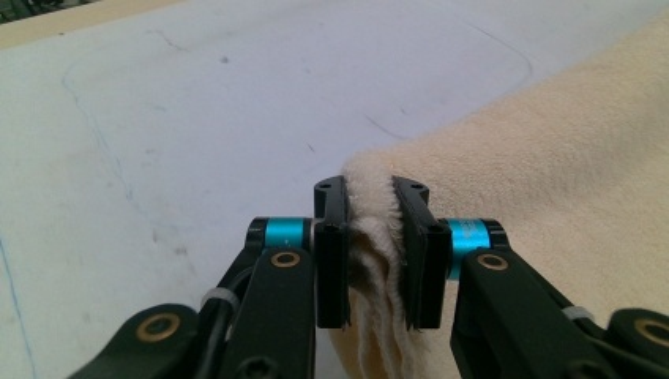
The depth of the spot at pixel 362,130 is 20.1 centimetres.
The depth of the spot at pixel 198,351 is 5.5 centimetres.
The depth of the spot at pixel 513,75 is 24.6 centimetres.
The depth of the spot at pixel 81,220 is 15.8 centimetres.
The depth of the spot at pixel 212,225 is 15.9 centimetres.
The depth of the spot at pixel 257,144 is 19.1 centimetres.
